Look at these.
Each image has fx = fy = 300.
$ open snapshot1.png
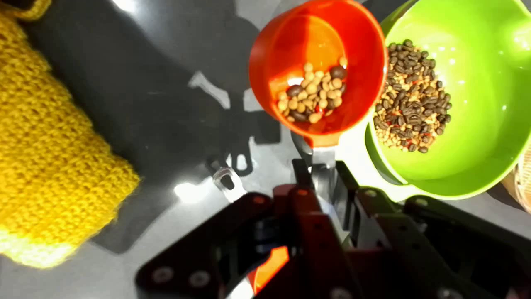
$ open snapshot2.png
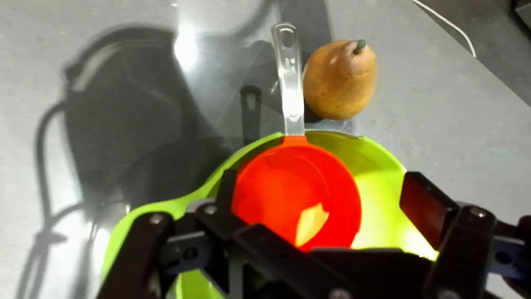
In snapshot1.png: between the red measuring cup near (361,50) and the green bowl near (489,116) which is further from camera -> The green bowl
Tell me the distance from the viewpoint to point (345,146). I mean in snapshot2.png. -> 9 inches
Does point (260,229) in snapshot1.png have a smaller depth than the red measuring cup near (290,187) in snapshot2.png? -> Yes
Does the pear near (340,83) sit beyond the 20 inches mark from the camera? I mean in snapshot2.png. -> No
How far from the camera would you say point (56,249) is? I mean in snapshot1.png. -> 9 inches
